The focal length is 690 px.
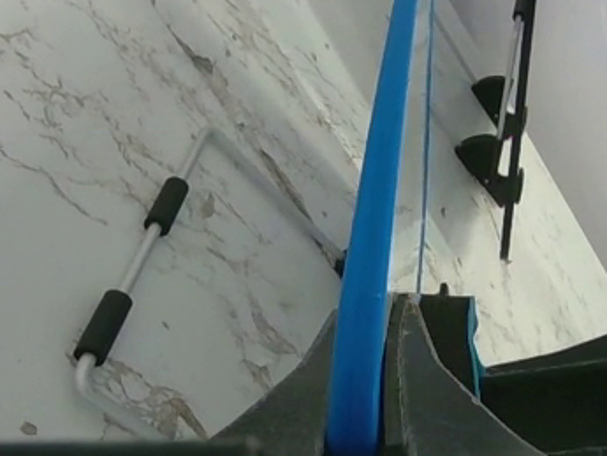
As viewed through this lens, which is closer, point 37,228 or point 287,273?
point 37,228

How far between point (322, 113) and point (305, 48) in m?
0.050

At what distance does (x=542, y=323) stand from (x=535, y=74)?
1.199 feet

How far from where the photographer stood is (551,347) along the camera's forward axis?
0.581m

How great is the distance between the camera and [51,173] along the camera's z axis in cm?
25.8

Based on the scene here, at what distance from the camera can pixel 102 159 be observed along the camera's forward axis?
27.9 centimetres

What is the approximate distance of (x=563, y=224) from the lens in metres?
0.780

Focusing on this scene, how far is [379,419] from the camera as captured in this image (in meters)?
0.084

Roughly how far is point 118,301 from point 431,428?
0.622 ft

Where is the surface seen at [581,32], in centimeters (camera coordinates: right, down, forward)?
(32.6, -22.9, 77.7)

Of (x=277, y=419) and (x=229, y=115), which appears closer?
(x=277, y=419)

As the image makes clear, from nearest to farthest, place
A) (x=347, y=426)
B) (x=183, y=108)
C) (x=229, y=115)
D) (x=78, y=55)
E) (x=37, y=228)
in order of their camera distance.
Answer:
1. (x=347, y=426)
2. (x=37, y=228)
3. (x=78, y=55)
4. (x=183, y=108)
5. (x=229, y=115)

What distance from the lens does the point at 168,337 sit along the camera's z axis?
0.875ft

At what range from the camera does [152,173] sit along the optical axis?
0.297m

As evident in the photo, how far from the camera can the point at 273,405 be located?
9.2 cm

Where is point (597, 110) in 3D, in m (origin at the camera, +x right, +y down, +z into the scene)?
(0.358, -0.144, 0.808)

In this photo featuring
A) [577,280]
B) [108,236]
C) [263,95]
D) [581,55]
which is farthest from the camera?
[581,55]

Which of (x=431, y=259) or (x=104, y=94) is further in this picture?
(x=431, y=259)

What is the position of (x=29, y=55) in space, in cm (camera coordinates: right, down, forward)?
(-10.3, -6.6, 27.3)

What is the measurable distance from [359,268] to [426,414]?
22mm

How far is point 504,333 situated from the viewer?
0.513 m

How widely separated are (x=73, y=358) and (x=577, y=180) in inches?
30.01

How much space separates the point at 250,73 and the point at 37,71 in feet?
0.456
